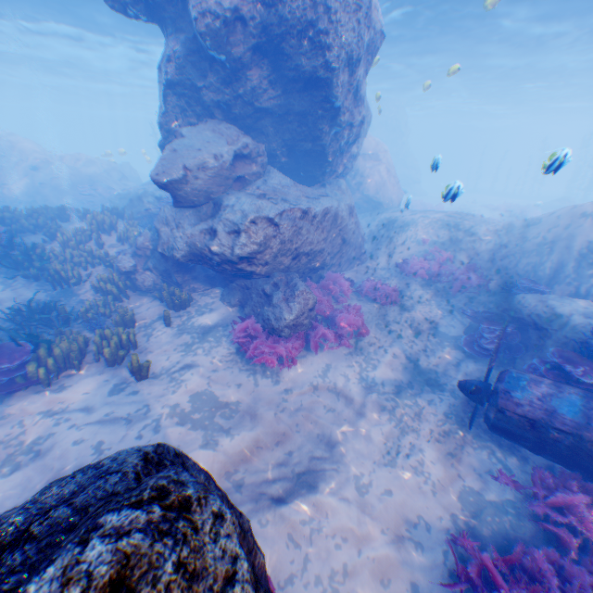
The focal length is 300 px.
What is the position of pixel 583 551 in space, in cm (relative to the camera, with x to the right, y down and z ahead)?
(448, 399, 464)

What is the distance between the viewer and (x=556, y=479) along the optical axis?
5.15 meters

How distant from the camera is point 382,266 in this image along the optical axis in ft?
44.2

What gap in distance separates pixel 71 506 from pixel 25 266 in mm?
11739

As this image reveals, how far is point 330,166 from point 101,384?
1034cm

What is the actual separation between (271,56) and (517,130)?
95770 mm

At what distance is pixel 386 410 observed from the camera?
22.5 feet

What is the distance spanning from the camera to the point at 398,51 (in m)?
24.3

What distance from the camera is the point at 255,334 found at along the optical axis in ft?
26.1

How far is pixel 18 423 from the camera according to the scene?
550 cm

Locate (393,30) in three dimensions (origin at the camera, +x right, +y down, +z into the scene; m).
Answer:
(6.66, -18.33, 20.41)

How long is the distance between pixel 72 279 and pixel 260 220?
22.2 feet

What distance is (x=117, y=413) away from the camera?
19.0 feet

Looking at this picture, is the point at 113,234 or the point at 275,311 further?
the point at 113,234

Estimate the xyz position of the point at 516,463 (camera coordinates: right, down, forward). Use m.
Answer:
(4.35, 3.31, 5.86)

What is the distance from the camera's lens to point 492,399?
593cm

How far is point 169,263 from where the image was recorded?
9172mm

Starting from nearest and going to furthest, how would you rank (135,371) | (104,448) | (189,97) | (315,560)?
(315,560) → (104,448) → (135,371) → (189,97)

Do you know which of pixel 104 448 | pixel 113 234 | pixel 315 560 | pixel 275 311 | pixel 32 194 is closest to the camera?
pixel 315 560

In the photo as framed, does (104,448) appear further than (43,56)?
No

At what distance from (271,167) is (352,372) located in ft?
27.8

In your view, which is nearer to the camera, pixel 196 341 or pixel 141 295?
pixel 196 341

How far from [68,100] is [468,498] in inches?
2997
